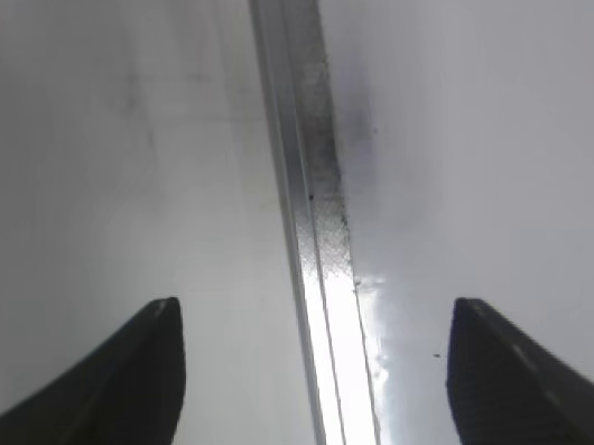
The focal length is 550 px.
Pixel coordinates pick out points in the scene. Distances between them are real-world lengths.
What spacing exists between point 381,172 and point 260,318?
0.202 feet

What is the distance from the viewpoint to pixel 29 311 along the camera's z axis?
0.577 feet

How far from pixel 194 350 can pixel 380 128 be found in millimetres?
93

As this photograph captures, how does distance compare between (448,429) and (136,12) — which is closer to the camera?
(136,12)

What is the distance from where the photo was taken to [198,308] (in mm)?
179

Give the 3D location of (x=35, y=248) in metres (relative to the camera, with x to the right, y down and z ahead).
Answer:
(-0.081, 0.008, 0.172)

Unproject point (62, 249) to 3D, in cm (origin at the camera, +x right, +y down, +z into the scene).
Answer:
(-7.3, 0.8, 17.2)

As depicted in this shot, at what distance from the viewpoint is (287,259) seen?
0.177 m

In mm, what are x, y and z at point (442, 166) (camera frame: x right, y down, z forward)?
(45, -17, 170)

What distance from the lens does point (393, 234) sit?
174 millimetres

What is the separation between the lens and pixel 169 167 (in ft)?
0.553

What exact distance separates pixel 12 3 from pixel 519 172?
158mm

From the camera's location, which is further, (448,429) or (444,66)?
(448,429)

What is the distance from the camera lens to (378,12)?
15.9 cm

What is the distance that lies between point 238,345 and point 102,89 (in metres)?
0.091

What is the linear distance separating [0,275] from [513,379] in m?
0.151

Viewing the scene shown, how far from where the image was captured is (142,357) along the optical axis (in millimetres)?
95

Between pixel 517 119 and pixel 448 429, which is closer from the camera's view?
pixel 517 119

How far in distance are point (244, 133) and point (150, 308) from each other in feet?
0.237

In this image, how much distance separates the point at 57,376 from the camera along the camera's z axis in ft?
0.594

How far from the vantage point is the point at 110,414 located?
0.083m
